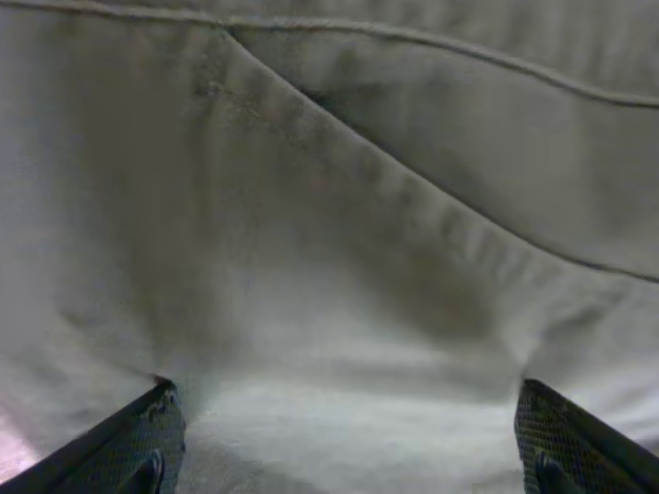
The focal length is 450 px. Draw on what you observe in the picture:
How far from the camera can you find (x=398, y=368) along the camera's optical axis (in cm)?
12.7

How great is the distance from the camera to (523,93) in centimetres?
10.9

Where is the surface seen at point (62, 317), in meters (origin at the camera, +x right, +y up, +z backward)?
(-0.065, -0.017, -0.112)

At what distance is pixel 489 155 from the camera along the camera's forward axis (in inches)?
4.40

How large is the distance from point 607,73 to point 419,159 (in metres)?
0.053

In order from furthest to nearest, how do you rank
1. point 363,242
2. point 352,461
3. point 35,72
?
point 352,461 > point 363,242 > point 35,72

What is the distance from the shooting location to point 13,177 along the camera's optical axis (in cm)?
9.8

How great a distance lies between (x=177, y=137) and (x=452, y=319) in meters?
0.086

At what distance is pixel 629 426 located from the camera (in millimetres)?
143

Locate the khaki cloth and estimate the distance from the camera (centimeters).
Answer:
[365, 206], 11.2 centimeters

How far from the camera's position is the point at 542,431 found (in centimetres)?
8.1

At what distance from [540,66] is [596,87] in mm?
16

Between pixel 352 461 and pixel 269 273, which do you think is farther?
pixel 352 461

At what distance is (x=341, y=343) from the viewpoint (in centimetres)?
12.3

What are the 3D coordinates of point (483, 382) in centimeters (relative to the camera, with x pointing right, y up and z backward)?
(4.7, -4.1, -13.2)

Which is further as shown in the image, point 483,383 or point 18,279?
point 483,383

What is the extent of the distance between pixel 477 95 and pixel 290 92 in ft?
0.149

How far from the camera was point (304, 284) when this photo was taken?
0.389 ft
